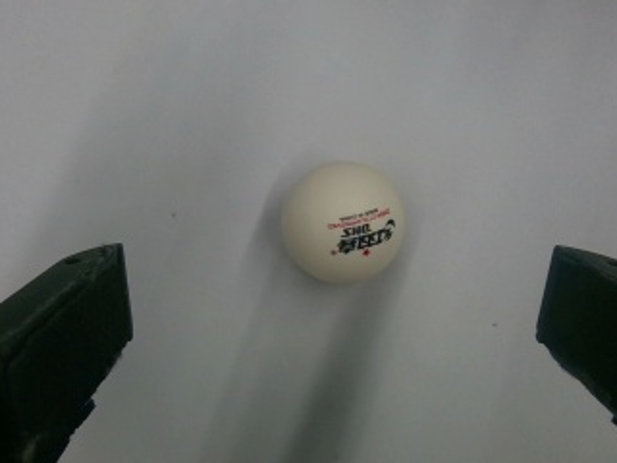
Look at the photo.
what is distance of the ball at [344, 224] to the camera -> The camera is 12.2 cm from the ball at [344, 224].
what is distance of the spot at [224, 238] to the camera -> The camera is 16.3 cm from the spot at [224, 238].
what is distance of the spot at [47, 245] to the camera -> The camera is 16.1 cm from the spot at [47, 245].
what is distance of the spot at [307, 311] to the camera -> The camera is 15.8 cm from the spot at [307, 311].
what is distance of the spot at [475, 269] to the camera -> The camera is 16.1 cm from the spot at [475, 269].
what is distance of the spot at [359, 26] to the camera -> The camera is 18.1 cm from the spot at [359, 26].
